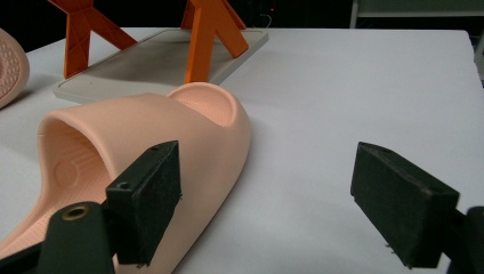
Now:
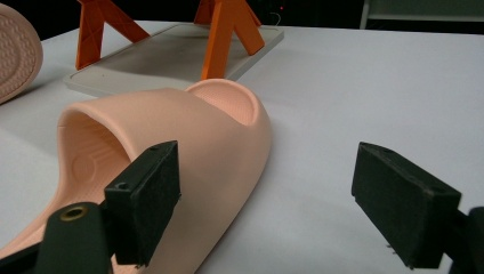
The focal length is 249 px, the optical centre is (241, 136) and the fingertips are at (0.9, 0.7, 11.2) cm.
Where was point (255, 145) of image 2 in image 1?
[233, 145]
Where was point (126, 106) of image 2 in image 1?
[102, 112]
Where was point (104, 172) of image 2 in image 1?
[87, 177]
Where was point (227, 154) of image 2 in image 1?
[204, 155]
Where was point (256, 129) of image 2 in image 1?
[234, 130]
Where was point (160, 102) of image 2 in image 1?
[137, 107]
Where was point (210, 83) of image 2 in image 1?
[191, 87]
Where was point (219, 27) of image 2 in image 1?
[200, 32]
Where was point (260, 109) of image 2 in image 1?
[239, 110]
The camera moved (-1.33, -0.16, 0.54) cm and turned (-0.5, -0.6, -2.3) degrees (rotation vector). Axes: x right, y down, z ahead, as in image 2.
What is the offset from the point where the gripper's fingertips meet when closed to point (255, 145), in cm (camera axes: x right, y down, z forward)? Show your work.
Same point in image 1: (233, 145)
Lens distortion: small
With the camera's turn undone = (233, 145) rotated by (0.5, 0.6, 2.3) degrees = (235, 143)
Disparity in x = 235 - 255 = -20 px
Pixels from centre = 235 - 241 = -6 px
Depth = (focal length · move right - pixels from centre · move ahead) / disparity = (249 · (-1.33) - (-6) · 0.54) / (-20) = (-331.17 - (-3.24)) / (-20) = -327.93 / (-20) = 16.4 cm
Right of the camera = (x - centre x) · depth / focal length = (255 - 241) · 16.4 / 249 = 0.9 cm
Down from the camera = (y - centre y) · depth / focal length = (145 - 136) · 16.4 / 249 = 0.6 cm
Offset = (right, down, depth) - fingertips = (0.9, 0.6, 16.4) - (0.9, 0.7, 11.2) = (0.0, -0.1, 5.2) cm
Between the fingers? no
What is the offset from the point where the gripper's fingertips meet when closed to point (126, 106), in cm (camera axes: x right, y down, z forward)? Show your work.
Same point in image 1: (102, 112)
Lens distortion: small
With the camera's turn undone = (102, 112) rotated by (0.5, 0.6, 2.3) degrees = (106, 104)
Disparity in x = 106 - 126 = -20 px
Pixels from centre = 106 - 241 = -135 px
Depth = (focal length · move right - pixels from centre · move ahead) / disparity = (249 · (-1.33) - (-135) · 0.54) / (-20) = (-331.17 - (-72.9)) / (-20) = -258.27 / (-20) = 12.9 cm
Right of the camera = (x - centre x) · depth / focal length = (126 - 241) · 12.9 / 249 = -6.0 cm
Down from the camera = (y - centre y) · depth / focal length = (106 - 136) · 12.9 / 249 = -1.6 cm
Offset = (right, down, depth) - fingertips = (-6.0, -1.6, 12.9) - (0.9, 0.7, 11.2) = (-6.9, -2.3, 1.7) cm
Between the fingers? no
